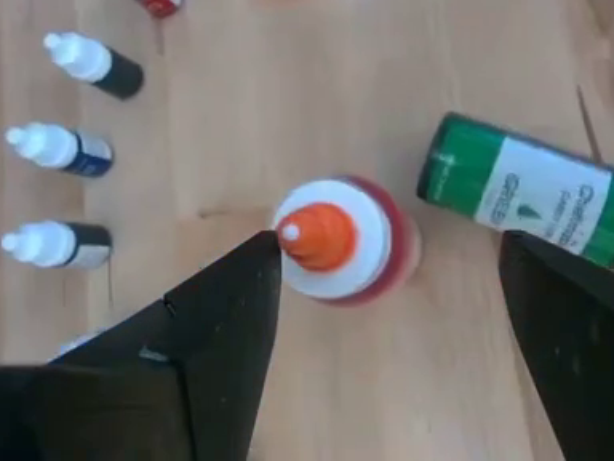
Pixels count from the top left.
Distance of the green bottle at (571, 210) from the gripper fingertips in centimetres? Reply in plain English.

From the end effector fingertips to the green bottle at (571, 210) it is 8.2 centimetres.

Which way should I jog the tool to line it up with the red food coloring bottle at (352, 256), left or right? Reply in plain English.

Aligning the TCP with the red food coloring bottle at (352, 256) requires a shift to the left.

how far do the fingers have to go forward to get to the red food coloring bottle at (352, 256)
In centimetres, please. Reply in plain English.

The forward offset of the red food coloring bottle at (352, 256) from the gripper's fingertips along the gripper's pointing direction is 0.6 centimetres.

